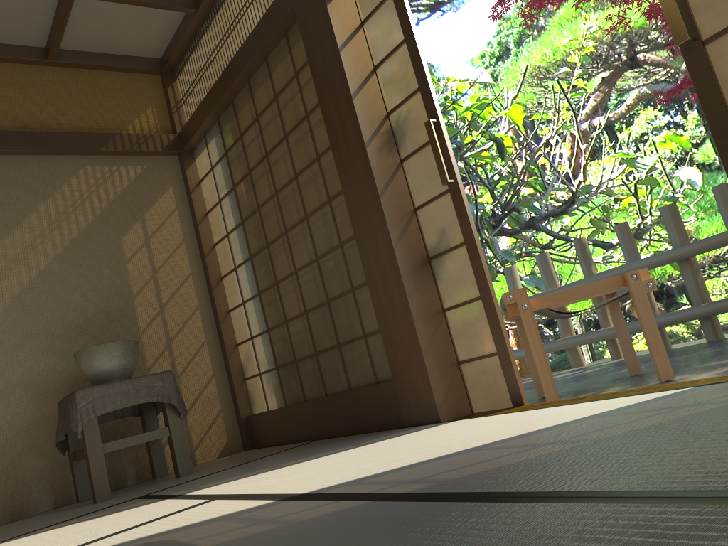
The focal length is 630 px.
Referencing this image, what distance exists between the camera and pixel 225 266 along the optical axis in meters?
4.52

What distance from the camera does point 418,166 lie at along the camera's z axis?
2967 millimetres

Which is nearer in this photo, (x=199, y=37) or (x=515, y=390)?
(x=515, y=390)

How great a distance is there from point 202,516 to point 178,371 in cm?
258

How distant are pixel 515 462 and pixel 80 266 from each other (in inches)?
139

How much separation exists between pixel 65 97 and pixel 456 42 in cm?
620

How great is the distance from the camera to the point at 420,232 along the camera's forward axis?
3.00 meters

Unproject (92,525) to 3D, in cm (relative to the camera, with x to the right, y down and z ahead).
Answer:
(-100, 93, 232)

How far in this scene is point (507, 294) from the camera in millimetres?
3110

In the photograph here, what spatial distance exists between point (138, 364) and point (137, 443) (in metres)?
0.85

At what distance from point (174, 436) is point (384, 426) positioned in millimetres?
1227

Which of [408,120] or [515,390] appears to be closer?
[515,390]

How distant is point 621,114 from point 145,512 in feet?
25.0

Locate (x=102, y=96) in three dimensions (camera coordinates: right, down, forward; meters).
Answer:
(-1.89, -1.27, 4.54)

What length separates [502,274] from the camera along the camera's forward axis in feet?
28.5

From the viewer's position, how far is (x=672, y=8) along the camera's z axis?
6.28 feet

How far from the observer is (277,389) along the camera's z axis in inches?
161

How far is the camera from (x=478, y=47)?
354 inches

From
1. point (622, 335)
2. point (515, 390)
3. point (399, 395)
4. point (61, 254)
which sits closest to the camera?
point (515, 390)

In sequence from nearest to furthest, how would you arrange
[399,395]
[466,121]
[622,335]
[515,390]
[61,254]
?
1. [515,390]
2. [399,395]
3. [622,335]
4. [61,254]
5. [466,121]

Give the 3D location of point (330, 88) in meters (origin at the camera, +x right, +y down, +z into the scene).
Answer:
(-0.16, -0.91, 3.11)

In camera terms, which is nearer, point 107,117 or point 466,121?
point 107,117

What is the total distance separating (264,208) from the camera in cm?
396
